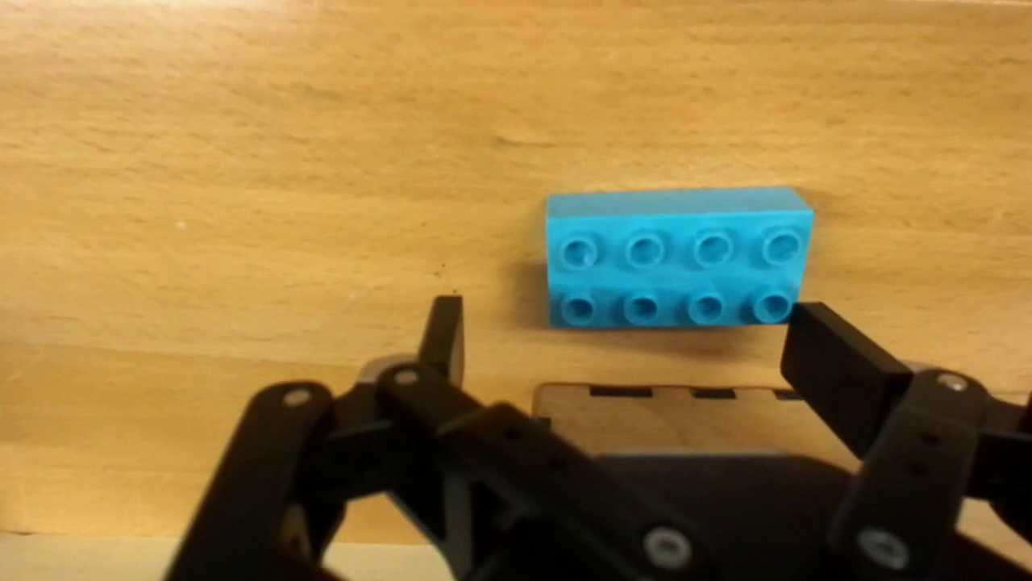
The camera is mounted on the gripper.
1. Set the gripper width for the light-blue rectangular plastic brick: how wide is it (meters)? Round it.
about 0.04 metres
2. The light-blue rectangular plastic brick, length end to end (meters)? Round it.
about 0.06 metres
